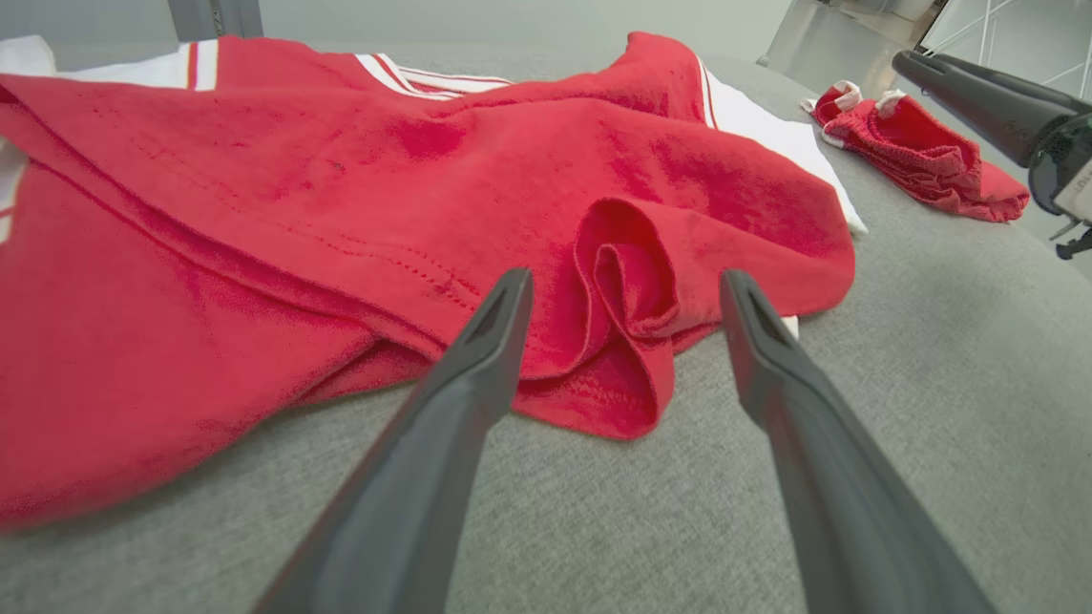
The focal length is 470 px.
Question: How long does the garment seen at (927, 158) measure from end to end?
A. 5 inches B. 16 inches C. 11 inches D. 7 inches
Answer: D

Question: Please report the distance between the lens and the garment seen at (927, 158).
A. 13 inches B. 19 inches C. 9 inches
Answer: A

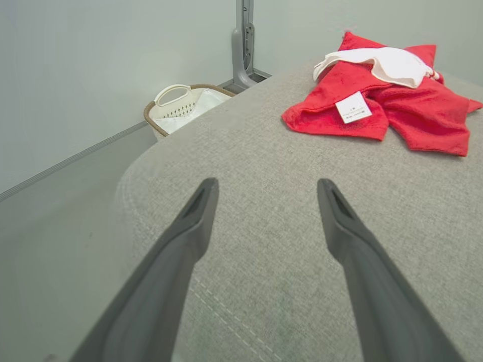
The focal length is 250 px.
Question: Please report the distance between the lens and the white label seen at (353, 108).
A. 9 inches B. 89 inches C. 20 inches D. 42 inches
Answer: A

